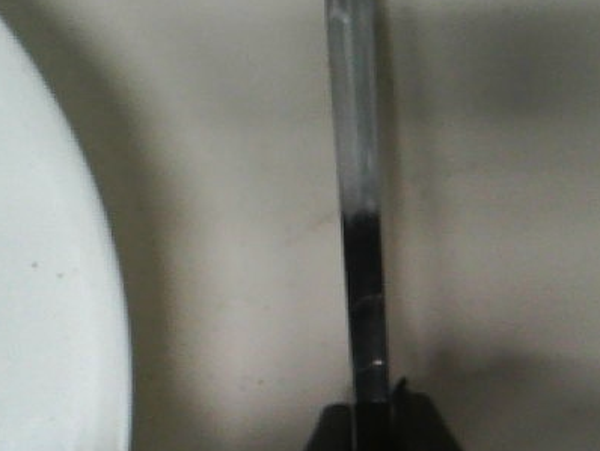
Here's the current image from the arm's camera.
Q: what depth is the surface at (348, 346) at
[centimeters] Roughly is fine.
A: ~13 centimeters
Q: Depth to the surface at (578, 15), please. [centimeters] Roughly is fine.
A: ~13 centimeters
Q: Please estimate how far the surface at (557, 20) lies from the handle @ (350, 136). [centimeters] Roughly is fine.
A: ~4 centimeters
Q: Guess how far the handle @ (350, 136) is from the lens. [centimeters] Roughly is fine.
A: ~13 centimeters
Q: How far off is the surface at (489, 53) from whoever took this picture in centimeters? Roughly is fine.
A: ~13 centimeters
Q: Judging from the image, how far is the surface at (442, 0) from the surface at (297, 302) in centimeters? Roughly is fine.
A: ~6 centimeters
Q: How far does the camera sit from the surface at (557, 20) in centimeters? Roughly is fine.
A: ~13 centimeters
